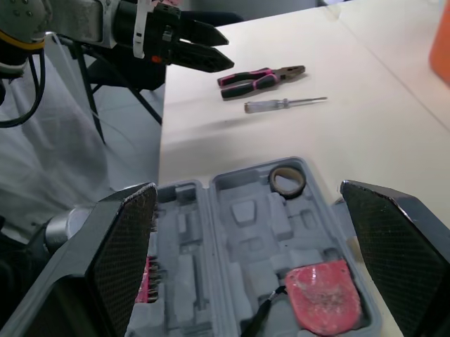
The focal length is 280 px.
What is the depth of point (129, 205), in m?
0.08
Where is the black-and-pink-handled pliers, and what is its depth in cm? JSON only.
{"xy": [266, 77], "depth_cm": 47.4}
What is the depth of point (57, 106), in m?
0.80
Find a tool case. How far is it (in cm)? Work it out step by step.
Pixel: (228, 240)
Opposite edges: (253, 166), (253, 315)
Apparent size = 315 - 166 = 149 px
True size ≈ 16.7 cm
Depth = focal length · true size / apparent size = 280 · 16.7 / 149 = 31.4 cm
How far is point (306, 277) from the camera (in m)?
0.25
